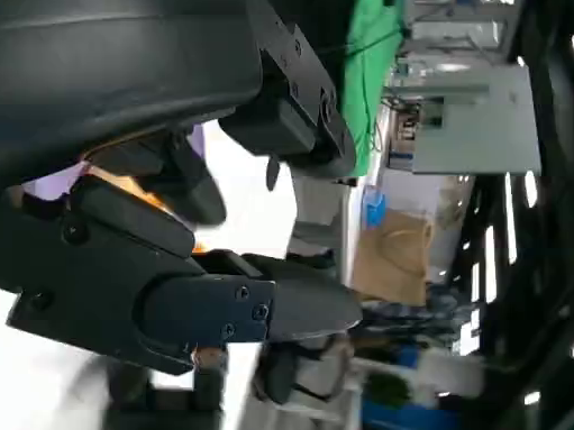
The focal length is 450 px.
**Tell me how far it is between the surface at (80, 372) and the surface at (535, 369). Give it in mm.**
4483 millimetres

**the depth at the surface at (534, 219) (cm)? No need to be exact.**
417 centimetres

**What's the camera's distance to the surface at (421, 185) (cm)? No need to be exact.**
550 centimetres

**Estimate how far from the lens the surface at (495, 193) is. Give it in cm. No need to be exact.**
491 centimetres

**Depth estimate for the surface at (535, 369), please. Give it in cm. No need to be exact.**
393 centimetres

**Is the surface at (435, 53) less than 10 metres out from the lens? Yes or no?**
Yes

